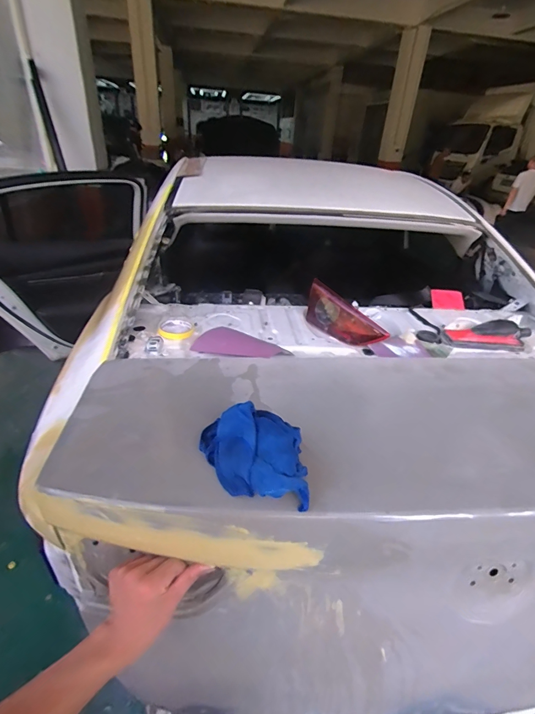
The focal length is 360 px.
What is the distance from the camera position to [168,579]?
1.461 feet

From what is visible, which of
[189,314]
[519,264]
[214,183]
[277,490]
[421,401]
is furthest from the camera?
[214,183]

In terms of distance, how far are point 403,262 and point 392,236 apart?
0.178 metres

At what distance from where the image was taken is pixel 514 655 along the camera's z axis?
1.656 ft

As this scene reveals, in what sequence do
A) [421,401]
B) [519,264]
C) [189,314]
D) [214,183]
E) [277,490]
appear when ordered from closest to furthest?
[277,490], [421,401], [189,314], [519,264], [214,183]

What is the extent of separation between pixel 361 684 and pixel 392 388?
1.404ft

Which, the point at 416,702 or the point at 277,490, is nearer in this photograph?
the point at 277,490

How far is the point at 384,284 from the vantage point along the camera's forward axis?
224.2 centimetres

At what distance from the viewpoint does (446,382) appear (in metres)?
0.697

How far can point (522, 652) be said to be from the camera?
0.506m

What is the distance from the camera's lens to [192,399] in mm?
632

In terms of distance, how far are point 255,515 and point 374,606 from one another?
0.219m

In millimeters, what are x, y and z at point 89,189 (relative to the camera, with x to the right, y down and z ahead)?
(-869, -815, 1777)

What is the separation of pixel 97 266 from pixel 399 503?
1871mm

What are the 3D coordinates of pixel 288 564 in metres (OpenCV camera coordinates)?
(0.027, 0.260, 0.456)

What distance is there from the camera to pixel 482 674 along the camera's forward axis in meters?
0.506

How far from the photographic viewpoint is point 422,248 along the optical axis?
206.1 cm

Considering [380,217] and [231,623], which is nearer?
[231,623]

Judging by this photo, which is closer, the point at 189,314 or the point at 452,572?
the point at 452,572

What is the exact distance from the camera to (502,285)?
1.230 metres

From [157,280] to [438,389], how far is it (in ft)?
2.978

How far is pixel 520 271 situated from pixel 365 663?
117.8 cm

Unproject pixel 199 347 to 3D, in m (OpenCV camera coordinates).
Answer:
(-0.163, -0.022, 0.874)
